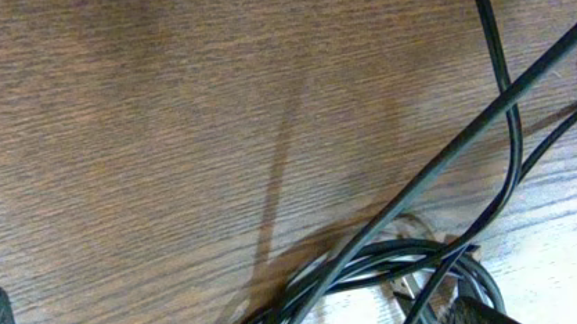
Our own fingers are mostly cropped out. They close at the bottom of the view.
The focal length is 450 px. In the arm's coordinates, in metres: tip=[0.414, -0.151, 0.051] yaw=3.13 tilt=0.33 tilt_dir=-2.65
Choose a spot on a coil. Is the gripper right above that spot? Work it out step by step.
Coil: at (349, 309)
Spot straight below the gripper: (185, 207)
Gap right in the image ≈ 0.068 m
Gap up in the image ≈ -0.055 m
Image right, in the arm's axes = (cos(yaw), sin(yaw)) = (cos(3.13), sin(3.13)) = (-1.000, 0.012)
Image up, in the arm's axes = (-sin(yaw), cos(yaw)) = (-0.012, -1.000)
Move = gap right × image right + gap up × image up = 0.068 × (-1.000, 0.012) + (-0.055) × (-0.012, -1.000) = (-0.067, 0.056) m
Target = tip + move = (0.414, -0.151) + (-0.067, 0.056) = (0.347, -0.095) m
Length of the move = √((-0.067)² + 0.056²) = 0.087 m
Lined up (within 0.02 m)? 0.087 ≥ 0.02, so no
